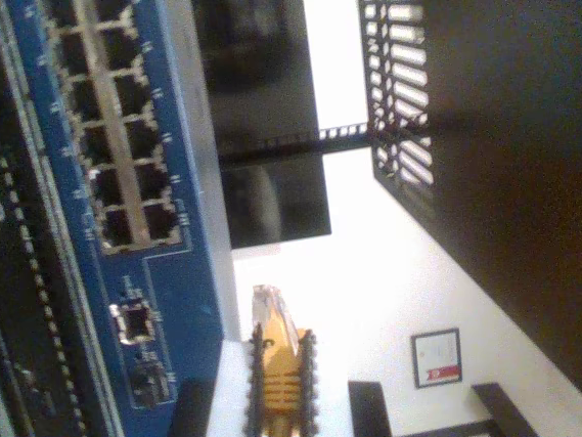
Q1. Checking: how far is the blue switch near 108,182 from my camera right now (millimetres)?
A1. Somewhere near 206 mm.

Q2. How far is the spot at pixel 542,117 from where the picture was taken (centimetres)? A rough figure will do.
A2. About 29 cm.

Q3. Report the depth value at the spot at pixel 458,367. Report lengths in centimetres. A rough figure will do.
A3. Depth: 465 cm.

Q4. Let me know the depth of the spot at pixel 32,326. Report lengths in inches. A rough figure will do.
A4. 8 in.

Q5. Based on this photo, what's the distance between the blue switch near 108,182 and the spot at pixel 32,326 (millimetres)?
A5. Roughly 54 mm in a straight line.

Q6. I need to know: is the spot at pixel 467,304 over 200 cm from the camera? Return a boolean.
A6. true

